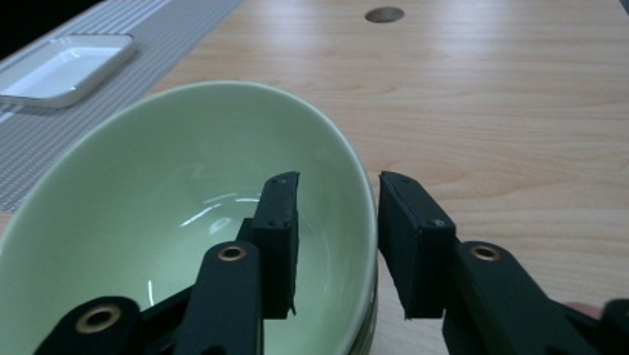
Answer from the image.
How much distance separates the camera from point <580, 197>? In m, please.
0.214
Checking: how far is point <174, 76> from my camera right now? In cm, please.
39.2
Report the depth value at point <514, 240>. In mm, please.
201
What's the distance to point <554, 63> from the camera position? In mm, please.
311
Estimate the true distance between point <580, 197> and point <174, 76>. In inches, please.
15.8
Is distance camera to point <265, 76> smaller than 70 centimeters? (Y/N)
Y.
